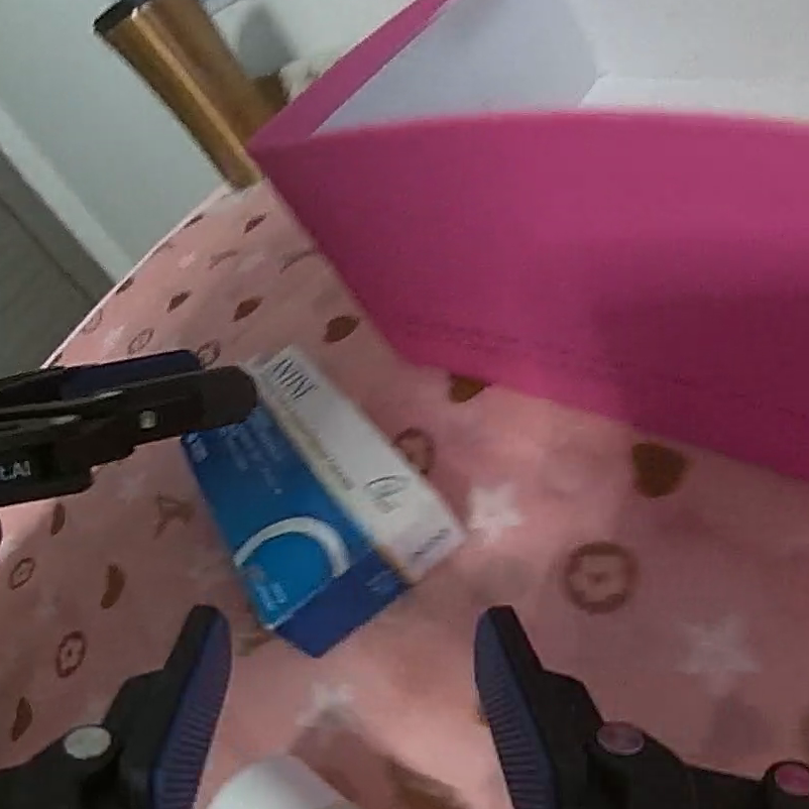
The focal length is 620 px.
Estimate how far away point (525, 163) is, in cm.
11.3
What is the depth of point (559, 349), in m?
0.165
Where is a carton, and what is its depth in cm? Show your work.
Pixel: (315, 510)
Edge pixels: (231, 557), (379, 430)
Size in the image = √((379 - 231)² + (557 - 430)²) = 195 px
Actual size ≈ 5.9 cm
Distance = focal length × actual size / size in the image = 620 × 5.9 / 195 = 18.8 cm
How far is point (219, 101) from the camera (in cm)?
41.0
